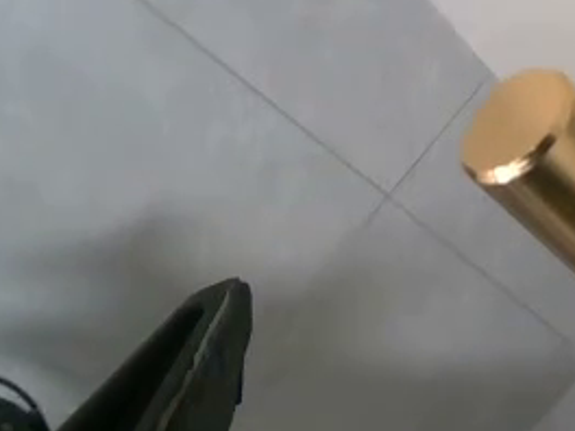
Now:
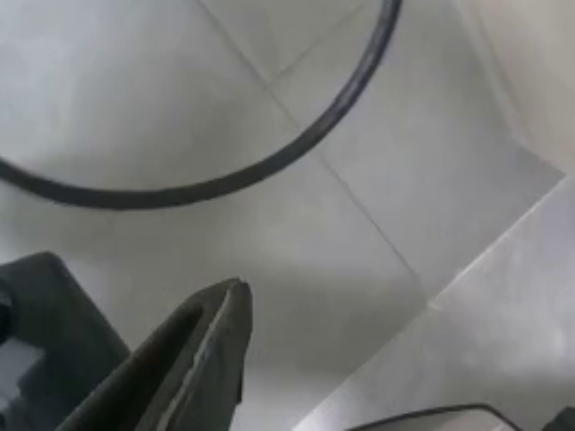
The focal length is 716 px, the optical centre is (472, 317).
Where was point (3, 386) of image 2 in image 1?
out of view
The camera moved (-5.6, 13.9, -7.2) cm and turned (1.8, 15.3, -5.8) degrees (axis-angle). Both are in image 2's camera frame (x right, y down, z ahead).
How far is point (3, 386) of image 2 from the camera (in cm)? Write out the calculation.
Match in image 1: out of view, so can't triangulate
Estimated depth ≈ 60.9 cm
